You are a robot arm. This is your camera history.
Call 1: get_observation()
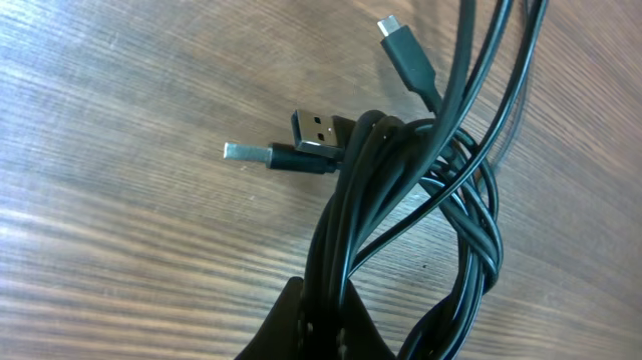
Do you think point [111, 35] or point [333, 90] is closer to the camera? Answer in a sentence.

Of point [111, 35] and point [333, 90], the one in front from the camera's view is point [111, 35].

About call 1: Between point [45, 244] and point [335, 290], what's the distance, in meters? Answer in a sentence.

Taking depth into account, point [45, 244] and point [335, 290] are 0.129 m apart.

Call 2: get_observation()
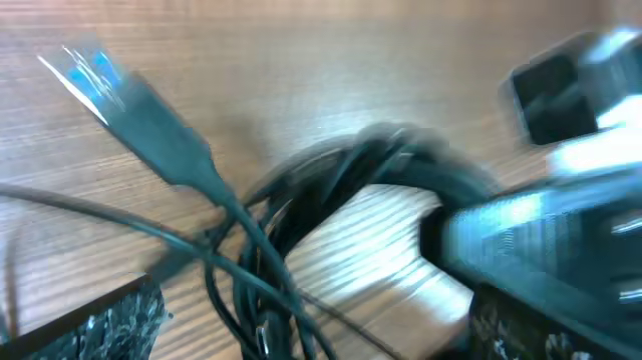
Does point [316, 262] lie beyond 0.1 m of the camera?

yes

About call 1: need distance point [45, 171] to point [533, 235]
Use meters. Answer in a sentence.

Point [45, 171] and point [533, 235] are 0.289 m apart.

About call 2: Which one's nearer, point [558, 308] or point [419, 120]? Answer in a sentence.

Comparing point [558, 308] and point [419, 120], the smaller distance from the camera belongs to point [558, 308].

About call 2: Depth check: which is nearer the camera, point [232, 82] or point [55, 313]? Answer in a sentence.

Between point [232, 82] and point [55, 313], the one that comes first in depth is point [55, 313].

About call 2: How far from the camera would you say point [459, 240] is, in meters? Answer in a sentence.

By my estimate, point [459, 240] is 0.093 m from the camera.

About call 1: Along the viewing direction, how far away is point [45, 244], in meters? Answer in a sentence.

Point [45, 244] appears at a camera distance of 0.133 m.

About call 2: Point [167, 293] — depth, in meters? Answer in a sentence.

From where the picture was taken, point [167, 293] is about 0.203 m away.

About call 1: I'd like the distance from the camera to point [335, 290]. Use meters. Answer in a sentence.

Point [335, 290] sits 0.081 m from the camera.

